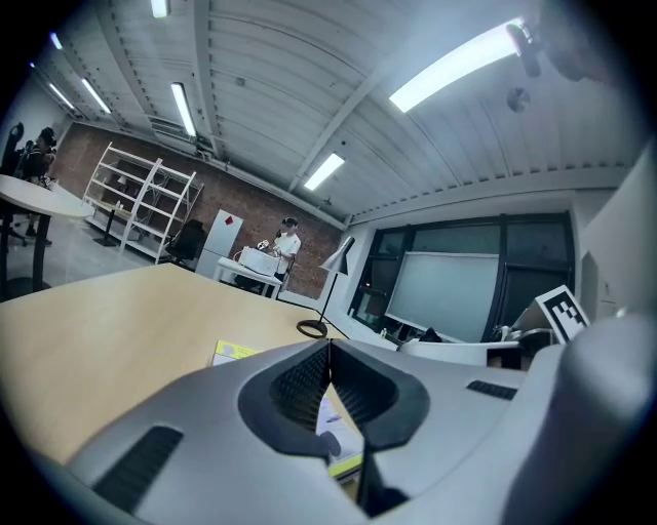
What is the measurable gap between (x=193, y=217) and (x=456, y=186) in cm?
503.7

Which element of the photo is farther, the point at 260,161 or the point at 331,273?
the point at 331,273

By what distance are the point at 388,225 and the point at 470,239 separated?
1.67 m

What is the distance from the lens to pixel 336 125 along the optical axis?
1.46 metres

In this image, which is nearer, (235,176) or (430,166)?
(430,166)

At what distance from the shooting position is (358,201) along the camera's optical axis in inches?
129.29

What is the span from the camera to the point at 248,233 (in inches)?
134.51

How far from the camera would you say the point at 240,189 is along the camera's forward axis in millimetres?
3247

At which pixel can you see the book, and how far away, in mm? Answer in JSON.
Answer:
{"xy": [237, 352], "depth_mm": 247}

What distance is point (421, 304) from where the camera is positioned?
2.15 metres

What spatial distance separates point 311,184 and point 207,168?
273.0 cm

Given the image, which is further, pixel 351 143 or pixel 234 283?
pixel 234 283

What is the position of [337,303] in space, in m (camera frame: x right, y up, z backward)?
(0.227, -0.904, -3.467)

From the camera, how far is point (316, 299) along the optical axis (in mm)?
4212

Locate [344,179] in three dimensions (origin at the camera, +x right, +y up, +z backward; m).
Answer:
(0.324, 1.585, -2.717)

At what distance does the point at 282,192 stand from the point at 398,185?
2.48m

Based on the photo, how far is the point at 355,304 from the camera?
3.38 meters

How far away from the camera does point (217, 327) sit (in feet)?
1.25
